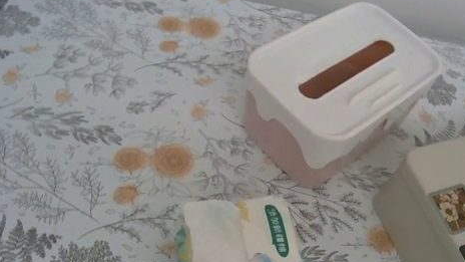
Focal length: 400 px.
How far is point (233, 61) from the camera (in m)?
0.48
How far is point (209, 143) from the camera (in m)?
0.41
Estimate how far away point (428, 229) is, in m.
0.33
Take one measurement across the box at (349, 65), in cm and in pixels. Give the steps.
Physical size ≈ 20.3 cm
Endpoints: (260, 147), (398, 22)
Apparent size = √((398 − 260)² + (147 − 22)²) = 186 px
